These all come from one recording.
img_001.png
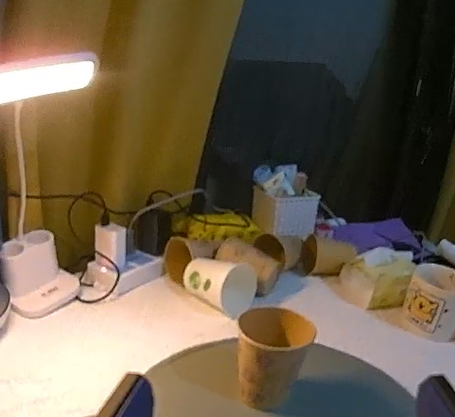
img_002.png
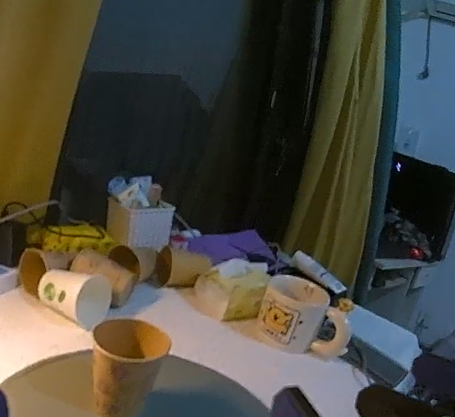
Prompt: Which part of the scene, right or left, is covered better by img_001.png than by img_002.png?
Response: Left.

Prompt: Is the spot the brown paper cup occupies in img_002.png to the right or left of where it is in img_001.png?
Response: Left.

